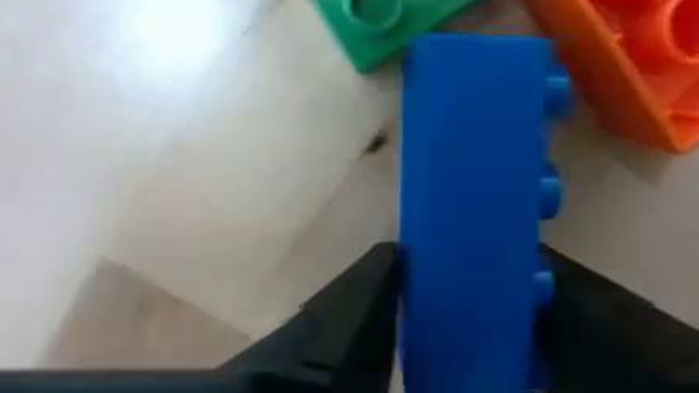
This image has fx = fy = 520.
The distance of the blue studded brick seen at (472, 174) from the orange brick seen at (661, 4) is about 4.4 cm.
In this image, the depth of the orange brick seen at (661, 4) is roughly 8.0 cm.
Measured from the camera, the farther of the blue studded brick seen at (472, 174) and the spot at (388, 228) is the spot at (388, 228).
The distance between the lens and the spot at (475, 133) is 7.8 cm.
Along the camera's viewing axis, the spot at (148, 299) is 11.3 cm out.
